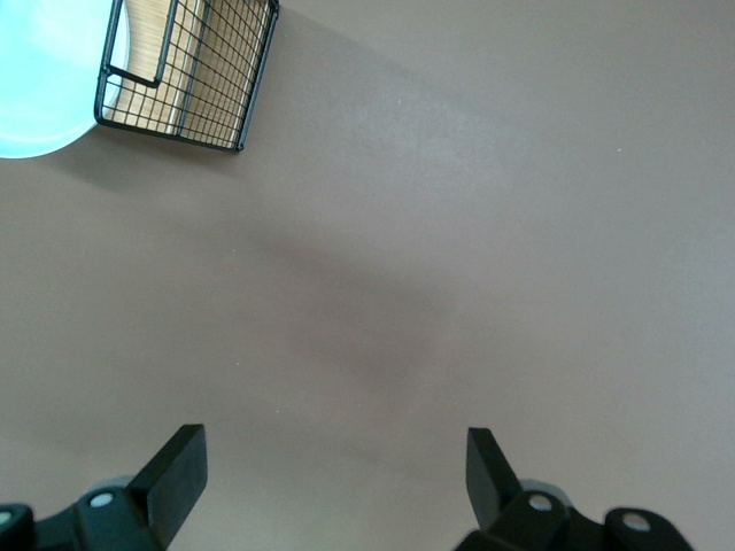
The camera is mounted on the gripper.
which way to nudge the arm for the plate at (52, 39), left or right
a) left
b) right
a

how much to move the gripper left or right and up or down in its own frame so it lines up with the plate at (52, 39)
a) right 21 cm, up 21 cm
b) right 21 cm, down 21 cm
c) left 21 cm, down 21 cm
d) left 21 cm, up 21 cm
d

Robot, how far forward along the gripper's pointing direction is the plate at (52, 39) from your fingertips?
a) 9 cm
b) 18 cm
b

